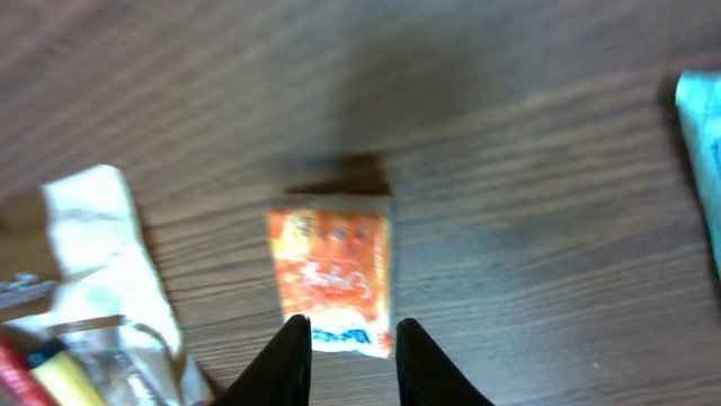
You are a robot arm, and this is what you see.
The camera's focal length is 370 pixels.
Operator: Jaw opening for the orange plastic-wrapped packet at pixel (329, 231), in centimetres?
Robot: 5.1
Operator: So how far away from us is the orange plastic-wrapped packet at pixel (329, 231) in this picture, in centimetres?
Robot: 15.1
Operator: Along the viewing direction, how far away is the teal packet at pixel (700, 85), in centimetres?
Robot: 12.8
